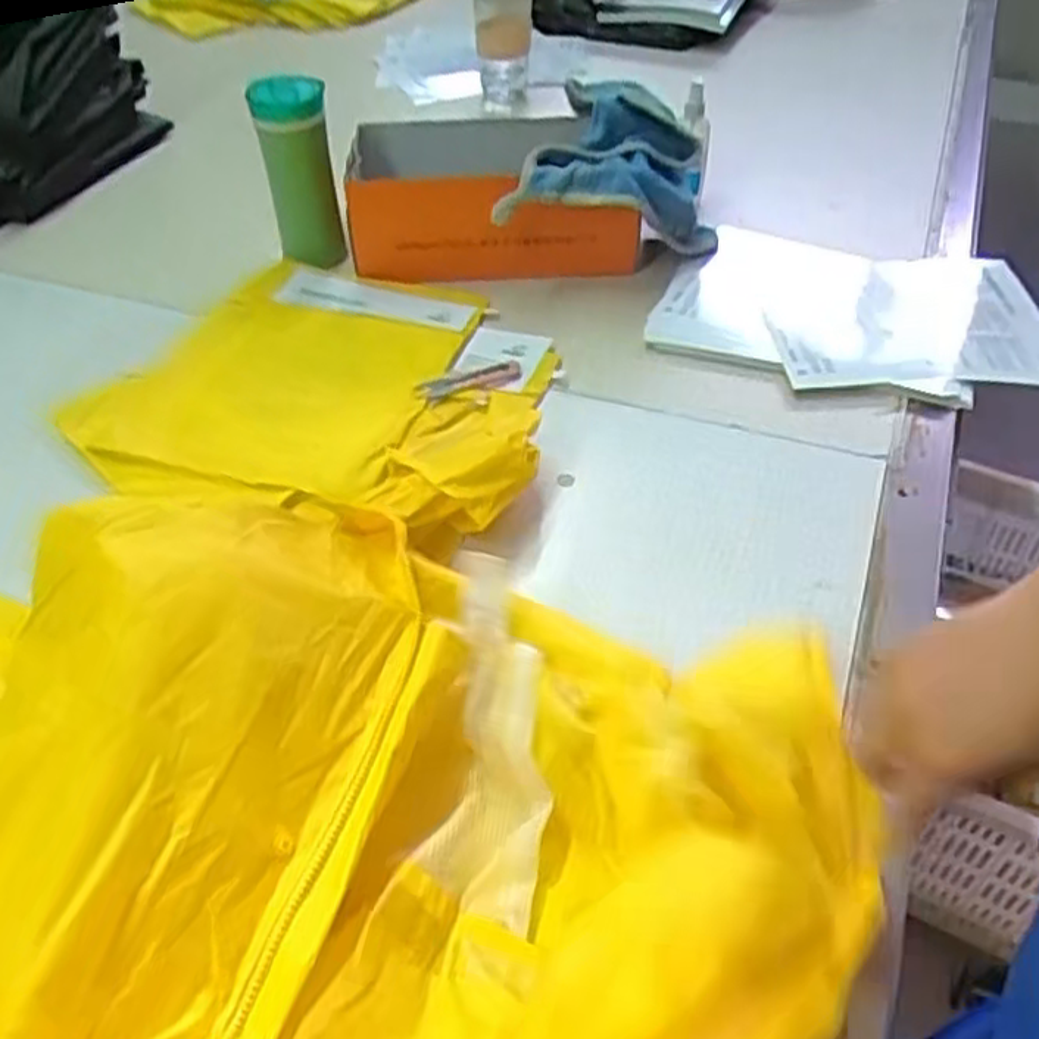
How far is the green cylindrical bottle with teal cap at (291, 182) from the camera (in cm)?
93.7
